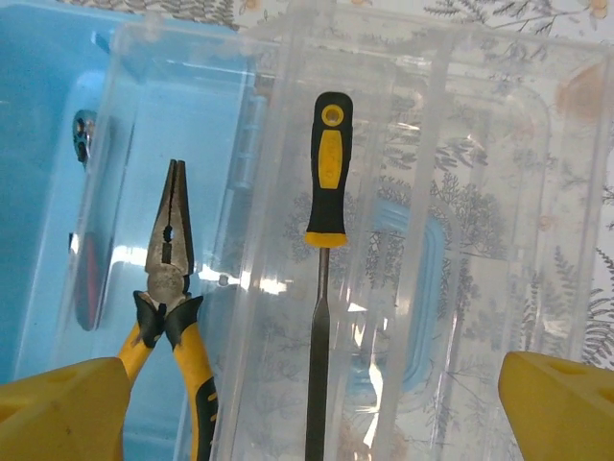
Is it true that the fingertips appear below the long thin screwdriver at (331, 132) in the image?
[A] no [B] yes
B
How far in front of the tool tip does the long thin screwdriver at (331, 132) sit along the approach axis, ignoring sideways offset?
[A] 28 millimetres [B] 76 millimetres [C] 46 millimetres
B
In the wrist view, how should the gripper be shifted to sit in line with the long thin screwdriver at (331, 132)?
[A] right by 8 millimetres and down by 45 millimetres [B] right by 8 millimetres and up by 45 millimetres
B
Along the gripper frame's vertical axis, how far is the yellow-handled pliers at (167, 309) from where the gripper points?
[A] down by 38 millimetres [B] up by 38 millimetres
A
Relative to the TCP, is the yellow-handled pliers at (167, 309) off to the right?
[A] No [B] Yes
A
